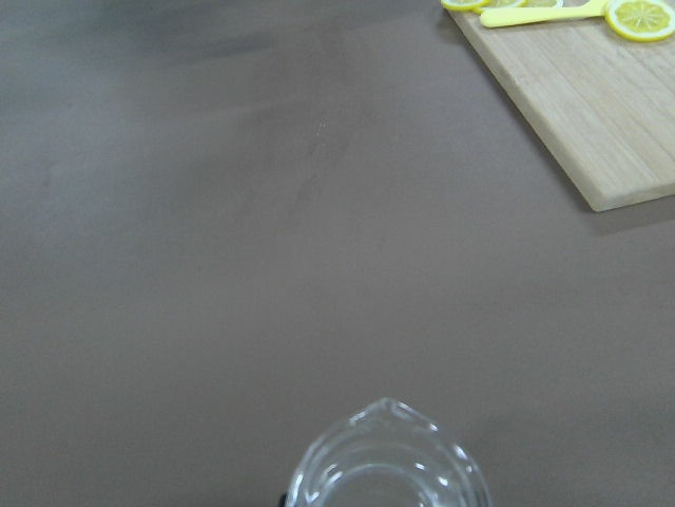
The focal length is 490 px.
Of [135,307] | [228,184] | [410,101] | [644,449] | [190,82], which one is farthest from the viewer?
[190,82]

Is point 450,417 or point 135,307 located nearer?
point 450,417

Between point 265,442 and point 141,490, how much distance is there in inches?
2.77

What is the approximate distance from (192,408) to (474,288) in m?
0.190

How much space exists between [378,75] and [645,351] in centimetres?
33.6

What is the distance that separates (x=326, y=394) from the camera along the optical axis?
28.6cm

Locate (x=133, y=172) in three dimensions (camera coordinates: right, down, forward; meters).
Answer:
(-0.182, -0.070, 0.432)

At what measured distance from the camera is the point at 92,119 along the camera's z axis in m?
0.491

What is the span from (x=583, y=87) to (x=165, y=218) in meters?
0.361

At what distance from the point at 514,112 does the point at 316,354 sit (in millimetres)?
275

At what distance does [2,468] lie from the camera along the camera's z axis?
281 mm

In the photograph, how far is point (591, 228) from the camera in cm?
33.7

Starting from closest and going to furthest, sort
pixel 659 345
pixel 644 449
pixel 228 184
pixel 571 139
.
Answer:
1. pixel 644 449
2. pixel 659 345
3. pixel 571 139
4. pixel 228 184

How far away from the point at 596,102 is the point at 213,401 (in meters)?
0.364

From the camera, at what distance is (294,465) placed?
26.3 centimetres

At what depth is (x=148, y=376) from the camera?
0.306 m

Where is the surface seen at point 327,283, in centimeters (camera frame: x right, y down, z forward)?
(-0.8, 2.2, 33.4)

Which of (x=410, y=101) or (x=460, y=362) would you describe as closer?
(x=460, y=362)

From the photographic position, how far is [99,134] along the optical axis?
474 millimetres

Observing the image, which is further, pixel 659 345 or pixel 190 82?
pixel 190 82

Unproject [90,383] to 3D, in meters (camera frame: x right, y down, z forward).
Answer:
(-0.157, 0.083, 0.308)

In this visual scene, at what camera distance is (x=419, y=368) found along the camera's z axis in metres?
0.289

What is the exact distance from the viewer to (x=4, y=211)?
42.0 centimetres
